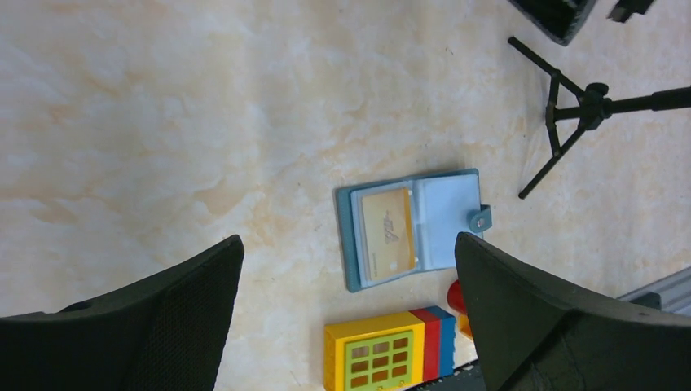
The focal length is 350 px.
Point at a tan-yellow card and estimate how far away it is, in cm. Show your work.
Location: (385, 205)
Endpoints: (384, 191), (392, 275)
Size in the image = √((392 - 384)² + (275 - 191)²) = 84 px
Real size ≈ 8.6 cm
Distance from the camera = focal length × real size / size in the image = 350 × 8.6 / 84 = 35.8 cm
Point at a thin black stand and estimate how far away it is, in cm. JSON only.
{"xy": [596, 109], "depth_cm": 37.3}
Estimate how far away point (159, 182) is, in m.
0.277
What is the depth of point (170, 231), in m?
0.283
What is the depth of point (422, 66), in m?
0.364
